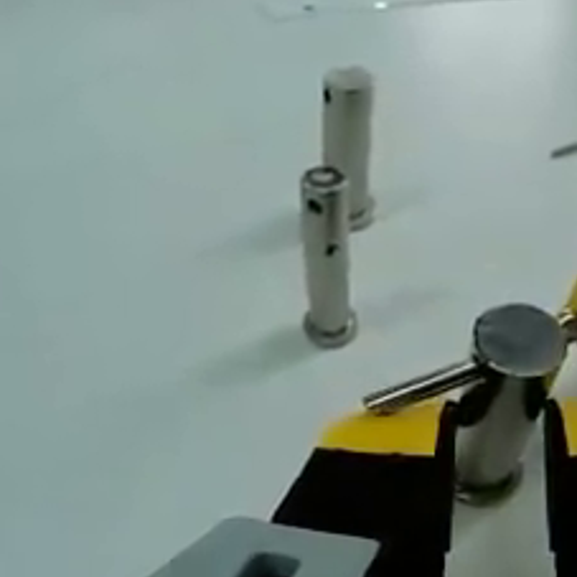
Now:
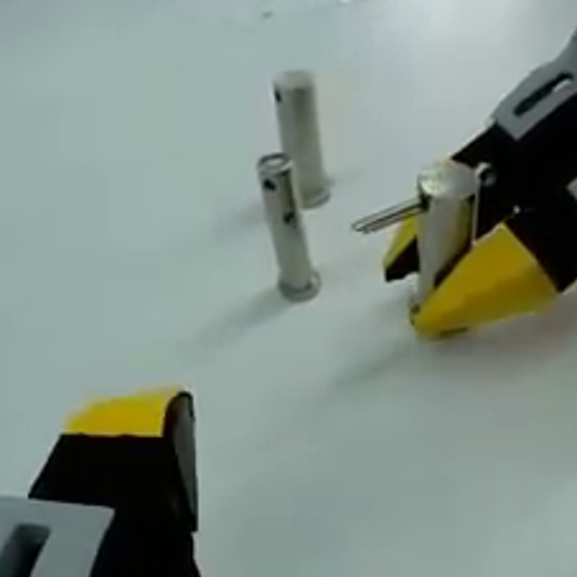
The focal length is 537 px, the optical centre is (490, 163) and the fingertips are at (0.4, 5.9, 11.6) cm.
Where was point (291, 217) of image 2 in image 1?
[335, 247]
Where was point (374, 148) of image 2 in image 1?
[416, 173]
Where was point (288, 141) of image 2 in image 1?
[332, 147]
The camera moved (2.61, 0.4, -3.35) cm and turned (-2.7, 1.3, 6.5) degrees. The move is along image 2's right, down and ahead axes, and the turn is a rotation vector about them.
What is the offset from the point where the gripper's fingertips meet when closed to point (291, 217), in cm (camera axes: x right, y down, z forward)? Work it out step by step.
Match in image 1: (335, 247)
Lens distortion: too large to triangulate
Depth by eye ≈ 18.6 cm
Right of the camera ≈ -7.3 cm
Down from the camera ≈ 2.0 cm
Offset = (right, down, depth) - fingertips = (-7.3, 2.0, 18.6) - (0.4, 5.9, 11.6) = (-7.7, -3.9, 7.0) cm
If I closed now, would that point be between the fingertips? no
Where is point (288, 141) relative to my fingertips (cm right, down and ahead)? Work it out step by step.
Match in image 1: (332, 147)
Lens distortion: too large to triangulate
Depth by eye ≈ 23.7 cm
Right of the camera ≈ -9.4 cm
Down from the camera ≈ -1.1 cm
Offset = (right, down, depth) - fingertips = (-9.4, -1.1, 23.7) - (0.4, 5.9, 11.6) = (-9.8, -7.0, 12.1) cm
If I closed now, would that point be between the fingertips? no
